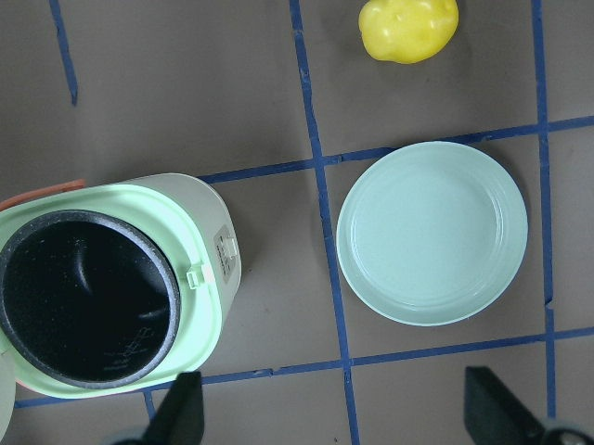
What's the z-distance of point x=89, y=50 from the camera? 45.1 cm
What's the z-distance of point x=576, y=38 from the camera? 43.7 cm
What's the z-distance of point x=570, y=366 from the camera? 51.1 cm
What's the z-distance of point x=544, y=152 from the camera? 46.1 cm
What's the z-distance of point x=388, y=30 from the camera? 39.7 cm
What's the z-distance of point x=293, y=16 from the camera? 44.0 cm
